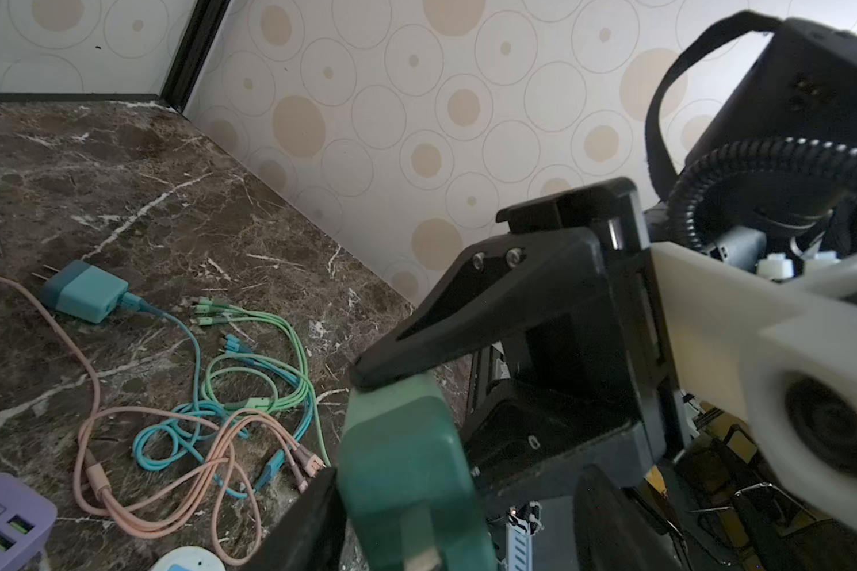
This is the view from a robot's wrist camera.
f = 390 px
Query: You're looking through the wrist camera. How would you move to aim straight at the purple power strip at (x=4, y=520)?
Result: 26.4 centimeters to the left; 13.9 centimeters down.
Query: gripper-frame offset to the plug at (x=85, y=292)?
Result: 33.0 centimeters to the left; 8.8 centimeters down; 24.2 centimeters forward.
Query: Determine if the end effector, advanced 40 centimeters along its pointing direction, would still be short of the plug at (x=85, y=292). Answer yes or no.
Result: No.
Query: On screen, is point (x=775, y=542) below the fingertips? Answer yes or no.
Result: Yes.
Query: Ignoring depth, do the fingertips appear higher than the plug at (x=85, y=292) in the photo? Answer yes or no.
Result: No.
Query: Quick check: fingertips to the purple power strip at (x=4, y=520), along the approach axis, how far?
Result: Around 8.2 centimeters.
